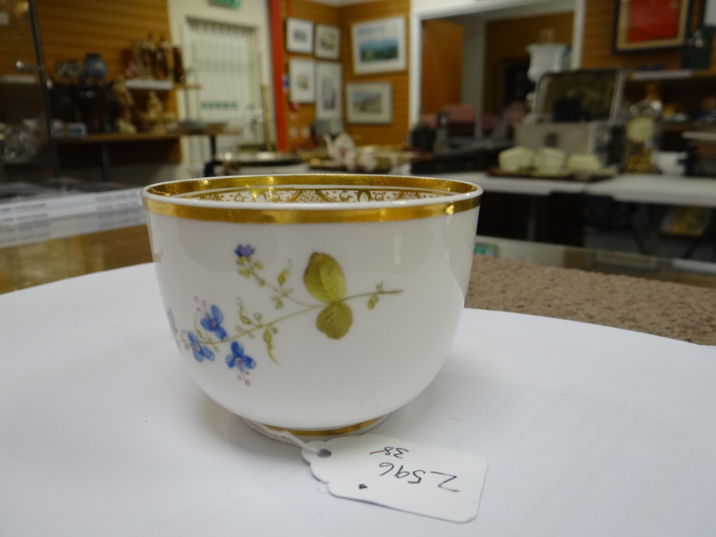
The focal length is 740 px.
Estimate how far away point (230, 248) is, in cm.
16.7
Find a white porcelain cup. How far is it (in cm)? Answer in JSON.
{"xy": [313, 289], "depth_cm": 16.6}
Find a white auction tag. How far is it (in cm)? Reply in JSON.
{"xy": [401, 475], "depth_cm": 17.2}
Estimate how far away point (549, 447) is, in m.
0.181
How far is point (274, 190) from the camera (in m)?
0.243
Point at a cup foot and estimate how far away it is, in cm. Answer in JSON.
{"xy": [316, 432], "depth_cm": 18.8}
